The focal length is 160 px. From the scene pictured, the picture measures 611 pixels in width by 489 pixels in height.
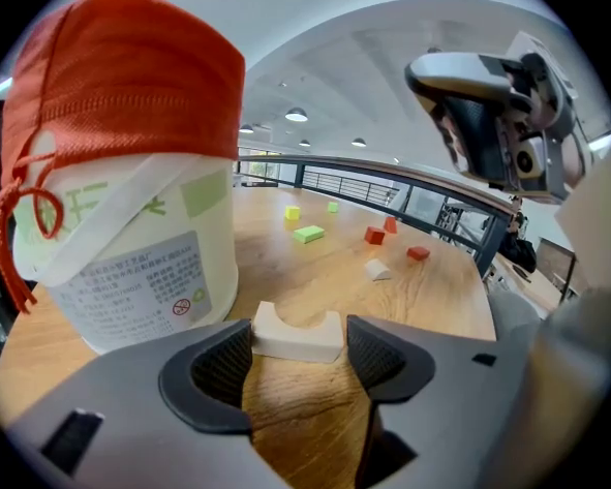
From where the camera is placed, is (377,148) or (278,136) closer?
(377,148)

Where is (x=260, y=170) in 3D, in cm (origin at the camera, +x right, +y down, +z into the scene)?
(-188.8, -313.2, 601.2)

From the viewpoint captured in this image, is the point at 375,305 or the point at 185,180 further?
the point at 375,305

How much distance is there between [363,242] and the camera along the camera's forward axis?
32.8cm

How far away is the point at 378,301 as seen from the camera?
16.9cm

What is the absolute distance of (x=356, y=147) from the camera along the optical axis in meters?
4.86

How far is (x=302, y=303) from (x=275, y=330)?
0.207 feet

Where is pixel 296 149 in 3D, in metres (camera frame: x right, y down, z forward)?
(-0.368, -4.025, 5.980)

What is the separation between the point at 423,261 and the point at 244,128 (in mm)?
6217

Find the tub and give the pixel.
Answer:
(126, 255)

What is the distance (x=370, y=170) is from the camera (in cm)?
77.1

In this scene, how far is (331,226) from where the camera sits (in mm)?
388

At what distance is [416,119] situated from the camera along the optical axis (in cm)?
341.3

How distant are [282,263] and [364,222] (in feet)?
1.18

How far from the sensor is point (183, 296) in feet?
0.24

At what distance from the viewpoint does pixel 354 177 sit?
532.4 cm

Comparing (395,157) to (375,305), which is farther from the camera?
(395,157)

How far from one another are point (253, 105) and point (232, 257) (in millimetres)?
6004

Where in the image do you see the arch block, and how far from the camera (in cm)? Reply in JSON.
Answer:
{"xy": [298, 333], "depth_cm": 9.2}
